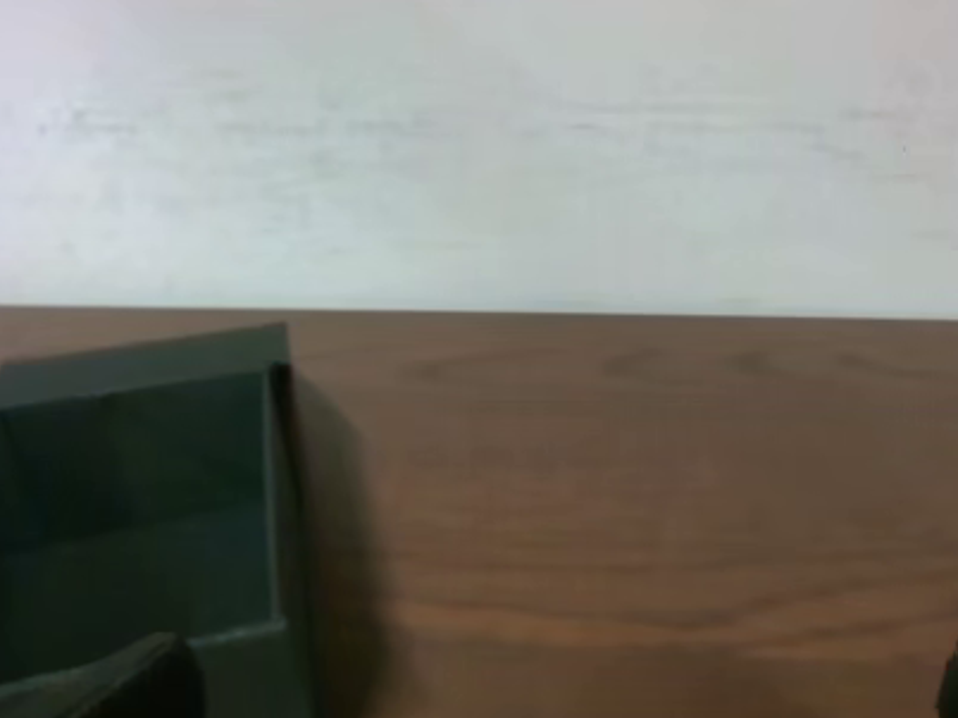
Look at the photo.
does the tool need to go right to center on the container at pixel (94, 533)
no
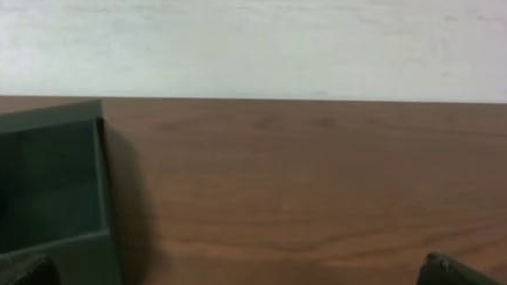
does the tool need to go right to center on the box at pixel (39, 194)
no
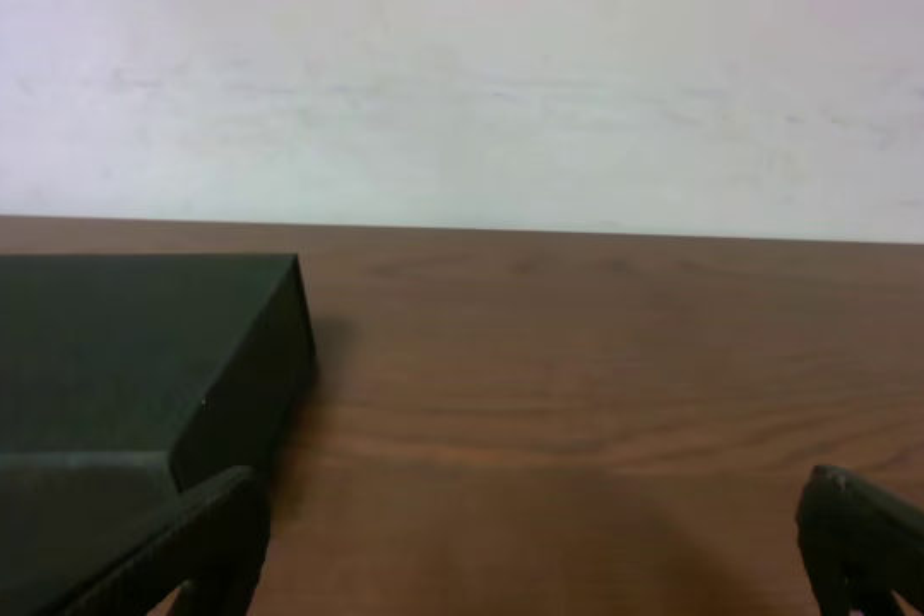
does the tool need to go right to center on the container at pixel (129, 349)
no
